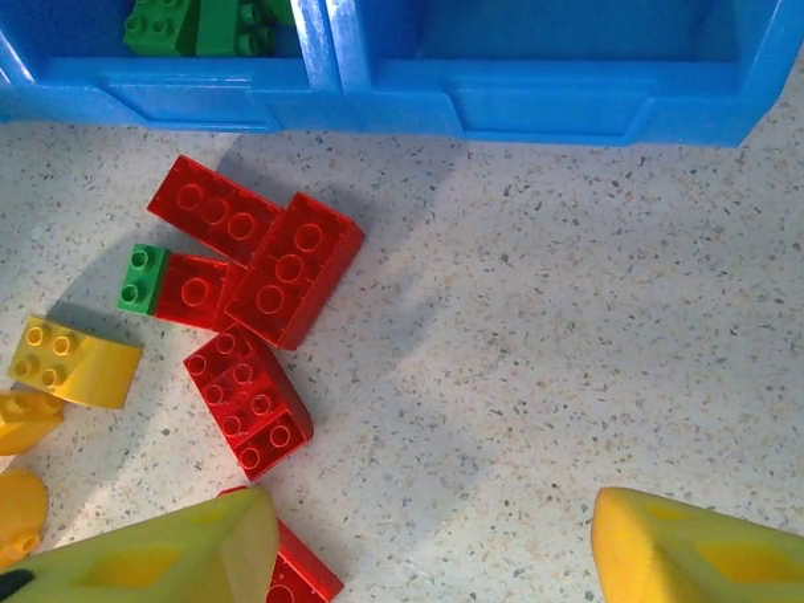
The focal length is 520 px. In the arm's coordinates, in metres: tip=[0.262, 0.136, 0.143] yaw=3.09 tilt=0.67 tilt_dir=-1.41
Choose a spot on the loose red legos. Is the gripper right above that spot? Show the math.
Loose red legos: pixel (294, 269)
Where the gripper would land: (484, 464)
Error right in the image ≈ -0.081 m
Error up in the image ≈ 0.086 m
Image right, in the arm's axes = (cos(yaw), sin(yaw)) = (cos(3.09), sin(3.09)) = (-0.999, 0.052)
Image up, in the arm's axes = (-sin(yaw), cos(yaw)) = (-0.052, -0.999)
Move = error right * image right + error up * image up = -0.081 * (-0.999, 0.052) + 0.086 * (-0.052, -0.999) = (0.076, -0.090) m
Target = tip + move = (0.262, 0.136) + (0.076, -0.090) = (0.338, 0.046) m
Distance to move = sqrt(0.076^2 + (-0.090)^2) = 0.118 m
Lined up (within 0.02 m)? 0.118 >= 0.02, so no
